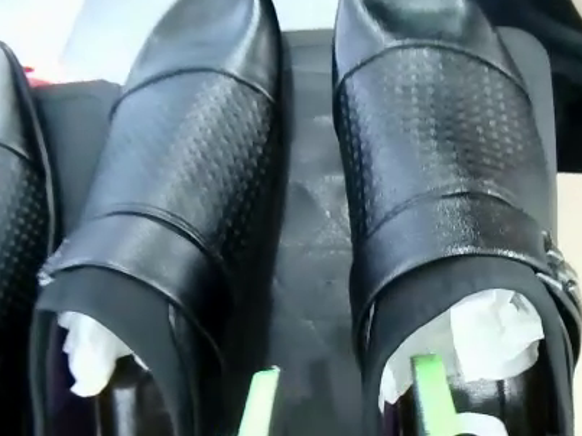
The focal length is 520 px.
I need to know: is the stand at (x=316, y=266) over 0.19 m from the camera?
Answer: Yes
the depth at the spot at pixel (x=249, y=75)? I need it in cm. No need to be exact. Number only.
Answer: 22
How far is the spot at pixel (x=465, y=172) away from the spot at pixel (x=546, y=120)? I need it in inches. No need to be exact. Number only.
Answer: 4
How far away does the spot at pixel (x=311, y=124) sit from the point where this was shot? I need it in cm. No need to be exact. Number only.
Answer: 25
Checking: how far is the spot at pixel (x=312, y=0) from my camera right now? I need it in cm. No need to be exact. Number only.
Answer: 163
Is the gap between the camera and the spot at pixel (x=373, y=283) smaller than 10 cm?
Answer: No
